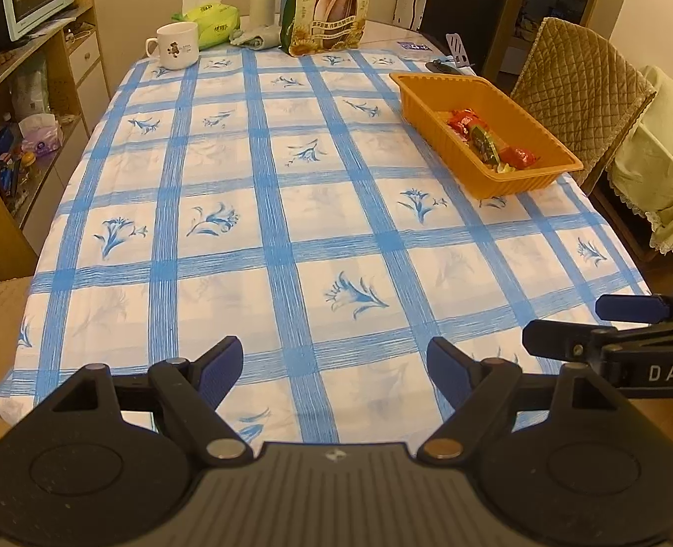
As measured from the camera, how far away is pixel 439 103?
1.928ft

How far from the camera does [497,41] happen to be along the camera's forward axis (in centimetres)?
238.9

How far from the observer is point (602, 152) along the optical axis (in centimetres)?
80.7

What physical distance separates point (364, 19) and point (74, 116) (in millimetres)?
1064

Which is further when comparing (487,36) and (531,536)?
(487,36)

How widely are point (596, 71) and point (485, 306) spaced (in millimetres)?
913

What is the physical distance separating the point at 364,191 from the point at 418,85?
0.849ft

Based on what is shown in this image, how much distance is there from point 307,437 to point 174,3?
59.92 inches

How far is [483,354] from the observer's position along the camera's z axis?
0.332 m

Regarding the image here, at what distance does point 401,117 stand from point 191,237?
395 mm

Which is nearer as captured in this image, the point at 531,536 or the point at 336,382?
the point at 531,536

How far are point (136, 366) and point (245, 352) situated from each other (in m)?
0.099

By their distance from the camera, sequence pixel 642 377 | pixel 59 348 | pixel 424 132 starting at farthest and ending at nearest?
pixel 424 132 > pixel 59 348 > pixel 642 377

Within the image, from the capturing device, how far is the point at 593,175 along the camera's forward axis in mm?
902

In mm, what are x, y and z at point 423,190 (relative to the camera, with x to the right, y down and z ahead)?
(112, -107, 460)

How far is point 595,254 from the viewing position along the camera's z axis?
1.448 feet

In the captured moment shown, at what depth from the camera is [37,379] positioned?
253 millimetres

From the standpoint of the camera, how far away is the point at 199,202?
0.402m

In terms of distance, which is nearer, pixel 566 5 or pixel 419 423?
pixel 419 423

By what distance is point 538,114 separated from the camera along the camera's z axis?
3.202ft

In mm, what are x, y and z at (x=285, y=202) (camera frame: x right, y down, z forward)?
(-59, -81, 416)

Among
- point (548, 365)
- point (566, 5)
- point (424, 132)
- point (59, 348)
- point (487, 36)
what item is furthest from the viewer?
point (566, 5)

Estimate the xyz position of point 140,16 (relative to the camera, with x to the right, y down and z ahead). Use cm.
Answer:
(-78.0, -100.4, 104.9)
